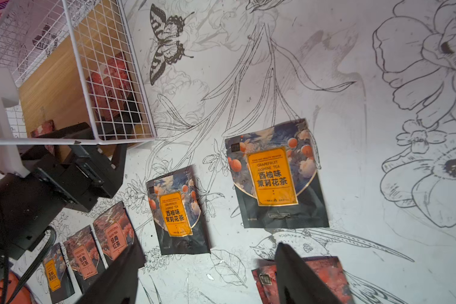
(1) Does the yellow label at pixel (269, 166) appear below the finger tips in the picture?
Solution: no
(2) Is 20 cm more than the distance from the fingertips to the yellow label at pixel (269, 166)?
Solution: yes
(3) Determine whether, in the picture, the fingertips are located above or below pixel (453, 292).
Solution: above
